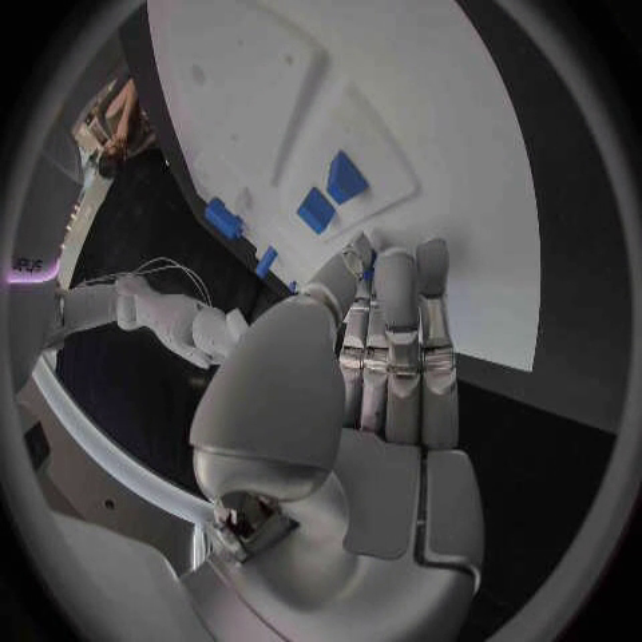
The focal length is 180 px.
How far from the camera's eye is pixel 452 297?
0.12 metres

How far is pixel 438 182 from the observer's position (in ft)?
0.22

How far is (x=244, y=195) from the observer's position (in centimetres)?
17.5

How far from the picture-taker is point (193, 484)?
1.16 m

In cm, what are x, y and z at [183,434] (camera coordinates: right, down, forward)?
(-105.9, 69.6, 103.9)

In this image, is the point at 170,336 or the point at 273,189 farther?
the point at 170,336

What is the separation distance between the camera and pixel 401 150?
0.07 metres

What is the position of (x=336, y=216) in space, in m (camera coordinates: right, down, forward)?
(0.010, -0.059, 0.118)

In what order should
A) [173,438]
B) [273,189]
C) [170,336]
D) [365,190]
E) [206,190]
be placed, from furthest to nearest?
[173,438] > [170,336] > [206,190] > [273,189] > [365,190]

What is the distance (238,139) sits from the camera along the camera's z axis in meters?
0.10

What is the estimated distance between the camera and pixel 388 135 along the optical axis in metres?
0.06

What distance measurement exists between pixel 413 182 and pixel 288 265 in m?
0.22

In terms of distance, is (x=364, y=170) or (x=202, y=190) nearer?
(x=364, y=170)

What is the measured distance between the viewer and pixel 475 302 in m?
0.10

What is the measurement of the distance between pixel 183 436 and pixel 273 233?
1.54m

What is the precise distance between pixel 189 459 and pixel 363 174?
6.121ft

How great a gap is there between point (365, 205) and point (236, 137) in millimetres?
111

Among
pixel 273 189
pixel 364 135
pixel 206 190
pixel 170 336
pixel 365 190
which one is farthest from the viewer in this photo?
pixel 170 336

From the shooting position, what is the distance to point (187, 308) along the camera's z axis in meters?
0.34

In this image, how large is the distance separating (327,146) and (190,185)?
38.6 centimetres

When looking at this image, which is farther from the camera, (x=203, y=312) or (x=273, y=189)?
(x=203, y=312)

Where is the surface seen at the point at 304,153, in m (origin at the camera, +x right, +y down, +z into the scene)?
(-0.011, -0.085, 0.095)

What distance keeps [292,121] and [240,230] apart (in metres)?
0.25
